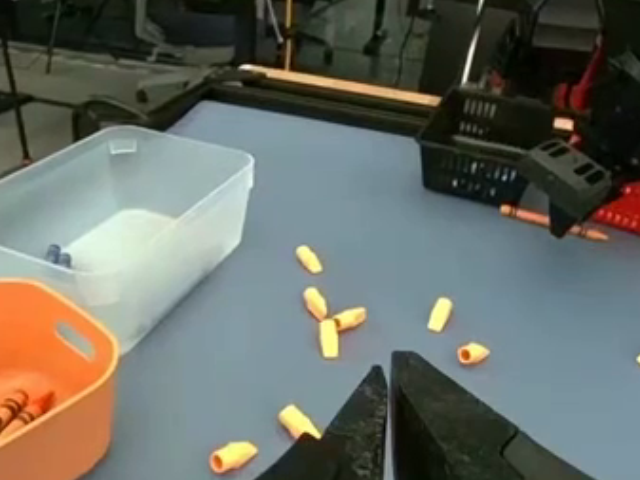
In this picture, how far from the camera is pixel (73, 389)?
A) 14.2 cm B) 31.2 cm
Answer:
B
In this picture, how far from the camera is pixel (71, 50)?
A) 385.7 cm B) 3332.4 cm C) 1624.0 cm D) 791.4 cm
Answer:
A
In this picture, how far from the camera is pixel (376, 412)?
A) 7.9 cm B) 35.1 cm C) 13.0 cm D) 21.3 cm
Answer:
A
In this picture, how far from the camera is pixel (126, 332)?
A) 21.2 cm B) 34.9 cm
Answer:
B
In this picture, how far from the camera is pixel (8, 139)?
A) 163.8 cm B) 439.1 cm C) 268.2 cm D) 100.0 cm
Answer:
C
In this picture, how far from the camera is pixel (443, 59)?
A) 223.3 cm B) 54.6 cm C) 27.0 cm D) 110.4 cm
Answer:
D
